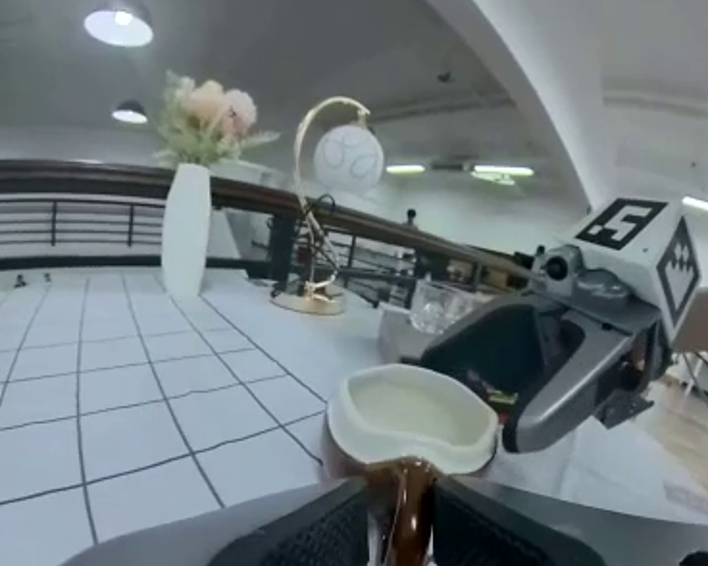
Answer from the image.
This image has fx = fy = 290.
1. How far back from the lens is the spot at (591,178)? A rough figure will do. Answer in a sentence.
The estimated depth of the spot at (591,178) from the camera is 282 centimetres.
2. Roughly how far is the spot at (424,301) from the spot at (224,224) in the actual scene? A rough figure will do. Answer in a sentence.
Between the spot at (424,301) and the spot at (224,224), the distance is 522 centimetres.
3. What distance separates the spot at (356,305) from the camera? A rough figure will do. Answer in a sentence.
The spot at (356,305) appears at a camera distance of 64 centimetres.
4. Give the depth of the spot at (224,224) relative to the camera. A rough figure will do. Tell me briefly.
The camera depth at the spot at (224,224) is 493 centimetres.
5. Does the spot at (274,305) fall at a range of less than 21 centimetres from the camera? Yes or no?
no
6. Depth difference? the spot at (370,172) vs. the spot at (510,362). A rough figure will do. Answer in a sentence.
The front-to-back separation from the spot at (510,362) back to the spot at (370,172) is 34 centimetres.
7. What is the depth value of the spot at (424,301)? A rough figure will do. Answer in a sentence.
The spot at (424,301) lies at roughly 36 centimetres from the camera.
